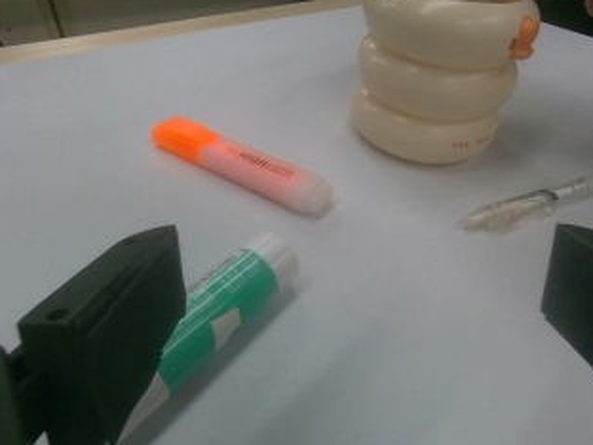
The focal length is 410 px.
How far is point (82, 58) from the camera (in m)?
0.348
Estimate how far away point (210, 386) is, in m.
0.153
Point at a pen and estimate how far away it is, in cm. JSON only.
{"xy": [498, 217], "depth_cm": 23.3}
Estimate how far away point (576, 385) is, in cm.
16.5
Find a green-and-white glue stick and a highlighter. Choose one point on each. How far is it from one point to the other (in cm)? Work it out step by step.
Green-and-white glue stick: pixel (232, 293), depth ≈ 15.7 cm
Highlighter: pixel (251, 168), depth ≈ 23.3 cm
Difference in the image plane ≈ 5.7 cm
Depth difference = 23.3 − 15.7 = 7.6 cm
Total distance = √(difference in the image plane² + depth difference²) = √(5.7² + 7.6²) = 9.5 cm
